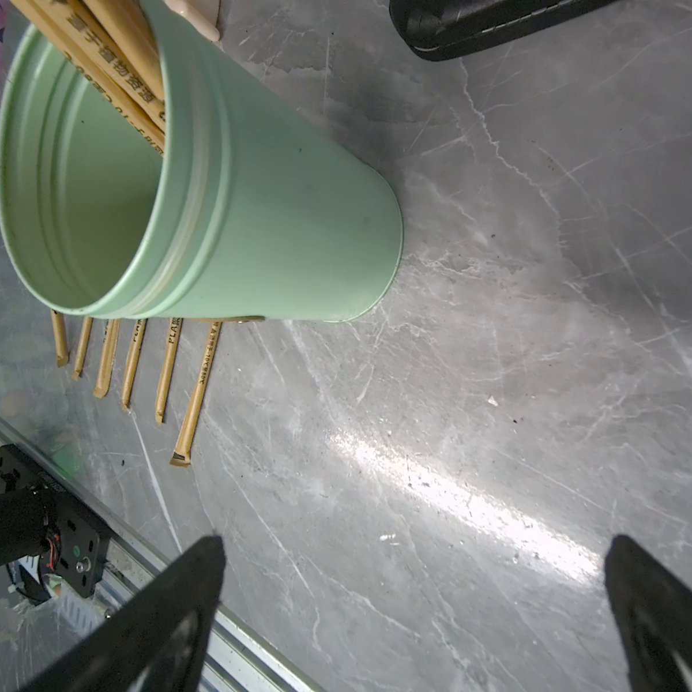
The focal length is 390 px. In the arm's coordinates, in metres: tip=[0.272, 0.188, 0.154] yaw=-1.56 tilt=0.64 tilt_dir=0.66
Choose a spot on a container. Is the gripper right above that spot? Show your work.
Container: at (256, 224)
Spot straight below the gripper: (504, 439)
Offset right in the image ≈ -0.068 m
Offset up in the image ≈ 0.090 m
Image right, in the arm's axes = (cos(yaw), sin(yaw)) = (cos(-1.56), sin(-1.56)) = (0.011, -1.000)
Image up, in the arm's axes = (-sin(yaw), cos(yaw)) = (1.000, 0.011)
Move = offset right * image right + offset up * image up = -0.068 * (0.011, -1.000) + 0.090 * (1.000, 0.011) = (0.089, 0.069) m
Target = tip + move = (0.272, 0.188) + (0.089, 0.069) = (0.361, 0.257) m
Length of the move = sqrt(0.089^2 + 0.069^2) = 0.113 m
Lined up (within 0.02 m)? 0.113 >= 0.02, so no
